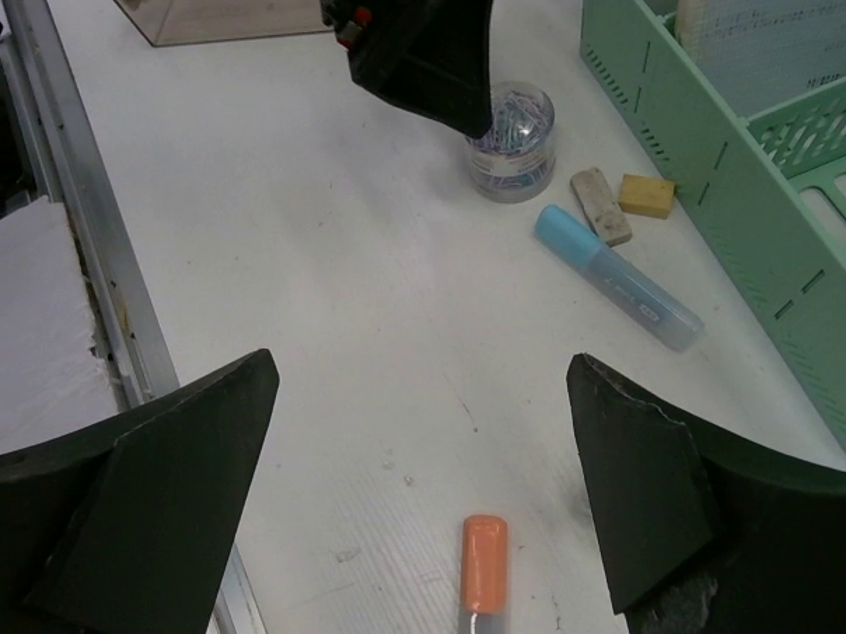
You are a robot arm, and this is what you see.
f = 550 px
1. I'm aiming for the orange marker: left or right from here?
Right.
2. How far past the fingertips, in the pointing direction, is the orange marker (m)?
0.006m.
